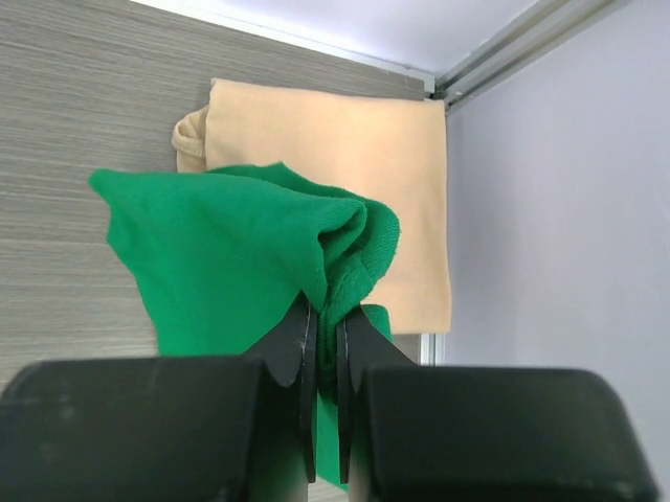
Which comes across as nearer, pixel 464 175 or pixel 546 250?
pixel 546 250

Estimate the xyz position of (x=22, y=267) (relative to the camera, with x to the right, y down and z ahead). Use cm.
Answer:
(-22.2, 1.2, 28.7)

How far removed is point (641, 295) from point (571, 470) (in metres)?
0.313

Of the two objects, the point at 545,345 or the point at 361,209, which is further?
the point at 545,345

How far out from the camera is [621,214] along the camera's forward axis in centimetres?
29.4

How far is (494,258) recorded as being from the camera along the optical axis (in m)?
0.407

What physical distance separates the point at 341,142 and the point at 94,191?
20.7 cm

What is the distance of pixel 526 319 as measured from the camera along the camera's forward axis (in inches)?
14.40

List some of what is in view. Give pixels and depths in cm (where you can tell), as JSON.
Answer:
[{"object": "folded beige tee", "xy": [344, 157], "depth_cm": 37.5}, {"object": "bright green cloth t-shirt", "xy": [236, 246]}]

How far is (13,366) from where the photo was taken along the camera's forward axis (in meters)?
0.279

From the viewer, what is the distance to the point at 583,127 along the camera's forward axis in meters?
0.327

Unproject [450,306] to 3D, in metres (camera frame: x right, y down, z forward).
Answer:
(0.114, 0.057, 0.411)

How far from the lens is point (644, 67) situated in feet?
0.941

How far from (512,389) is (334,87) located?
0.403m

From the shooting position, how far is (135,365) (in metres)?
0.035

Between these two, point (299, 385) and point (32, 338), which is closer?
point (299, 385)

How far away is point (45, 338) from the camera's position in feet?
0.946

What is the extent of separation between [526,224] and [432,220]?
0.085 meters
